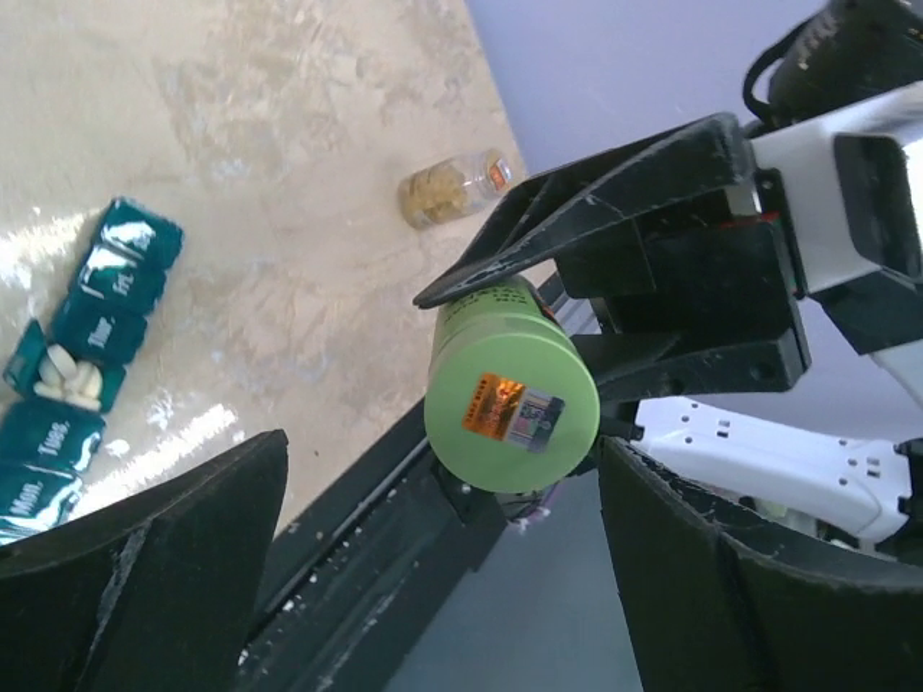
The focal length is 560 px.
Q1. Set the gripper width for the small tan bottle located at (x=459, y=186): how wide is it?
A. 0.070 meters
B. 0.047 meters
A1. B. 0.047 meters

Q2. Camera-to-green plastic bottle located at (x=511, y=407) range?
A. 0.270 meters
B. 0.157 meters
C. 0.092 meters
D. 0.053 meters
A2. B. 0.157 meters

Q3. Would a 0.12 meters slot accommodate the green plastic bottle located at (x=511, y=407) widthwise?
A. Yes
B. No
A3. A. Yes

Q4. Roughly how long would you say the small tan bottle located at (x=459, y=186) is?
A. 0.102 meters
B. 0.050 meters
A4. A. 0.102 meters

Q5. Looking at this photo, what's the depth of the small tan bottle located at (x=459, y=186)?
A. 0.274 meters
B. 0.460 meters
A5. B. 0.460 meters

